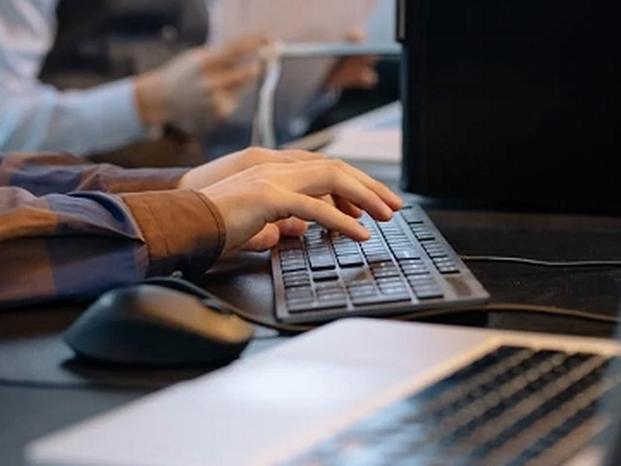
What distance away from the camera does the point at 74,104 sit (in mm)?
2287

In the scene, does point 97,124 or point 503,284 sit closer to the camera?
point 503,284

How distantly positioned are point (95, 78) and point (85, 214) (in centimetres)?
165

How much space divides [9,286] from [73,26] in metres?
1.67

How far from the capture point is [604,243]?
1109 mm

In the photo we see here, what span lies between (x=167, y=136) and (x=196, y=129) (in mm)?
60

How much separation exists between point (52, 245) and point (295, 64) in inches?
53.1

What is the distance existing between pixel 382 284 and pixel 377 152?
82 centimetres

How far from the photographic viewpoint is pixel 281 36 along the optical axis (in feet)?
7.08

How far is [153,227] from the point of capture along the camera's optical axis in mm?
891

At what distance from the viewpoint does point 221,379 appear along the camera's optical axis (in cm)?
62

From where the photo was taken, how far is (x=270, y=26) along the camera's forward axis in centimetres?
214

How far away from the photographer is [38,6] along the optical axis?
234cm

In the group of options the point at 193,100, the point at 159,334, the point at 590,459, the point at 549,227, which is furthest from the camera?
the point at 193,100

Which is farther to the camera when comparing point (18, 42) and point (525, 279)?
point (18, 42)

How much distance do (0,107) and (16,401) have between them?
1.70 meters

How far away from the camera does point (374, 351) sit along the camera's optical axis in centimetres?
68

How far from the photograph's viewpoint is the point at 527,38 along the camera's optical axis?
1.24 meters

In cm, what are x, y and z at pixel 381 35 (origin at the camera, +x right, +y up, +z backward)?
(18, 49, -325)

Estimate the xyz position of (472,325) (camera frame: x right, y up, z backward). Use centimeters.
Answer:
(10, -6, -81)

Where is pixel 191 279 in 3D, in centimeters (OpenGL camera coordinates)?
(-9, -3, -94)

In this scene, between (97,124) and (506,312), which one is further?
(97,124)

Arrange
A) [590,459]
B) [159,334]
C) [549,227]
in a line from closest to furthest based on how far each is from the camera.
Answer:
[590,459], [159,334], [549,227]
